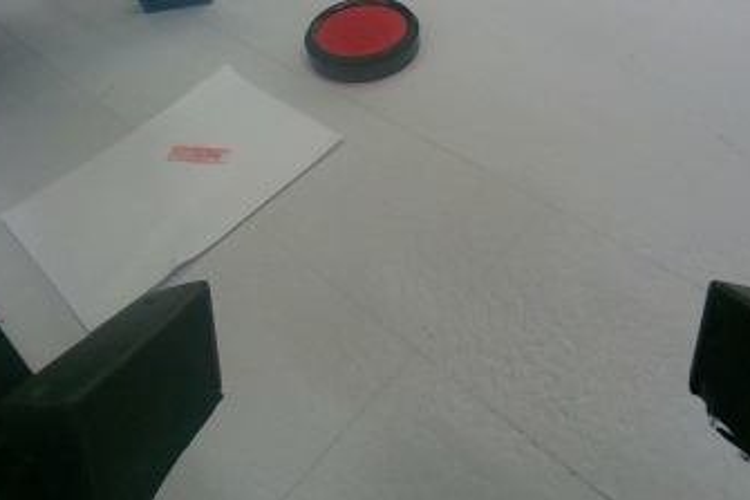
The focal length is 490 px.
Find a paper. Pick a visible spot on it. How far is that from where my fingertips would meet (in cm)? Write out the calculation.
Where the fingertips would meet: pixel (447, 296), depth ≈ 11.2 cm
Paper: pixel (130, 216), depth ≈ 24.1 cm
Ahead = object depth - fingertip depth = 24.1 - 11.2 = 12.9 cm
Right of the fingertips ≈ -14.7 cm
Down from the fingertips ≈ -3.2 cm
Total distance = √(ahead² + right² + down²) = √(12.9² + (-14.7)² + (-3.2)²) = 19.8 cm
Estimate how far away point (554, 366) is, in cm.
18.1
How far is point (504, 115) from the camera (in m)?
0.256
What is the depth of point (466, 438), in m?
0.170
